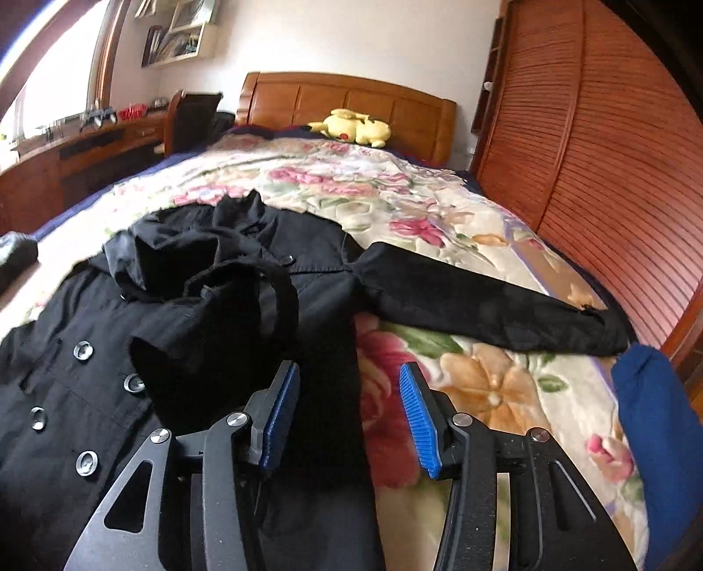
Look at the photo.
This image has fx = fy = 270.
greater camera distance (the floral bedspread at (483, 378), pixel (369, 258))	Pixel (369, 258).
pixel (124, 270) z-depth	24 centimeters.
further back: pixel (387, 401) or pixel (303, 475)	Pixel (387, 401).
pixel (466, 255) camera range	50 centimeters.
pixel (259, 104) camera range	134 centimeters.
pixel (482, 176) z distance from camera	121 centimeters.
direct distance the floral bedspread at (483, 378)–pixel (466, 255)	31 centimeters.
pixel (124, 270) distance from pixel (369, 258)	31 centimeters.
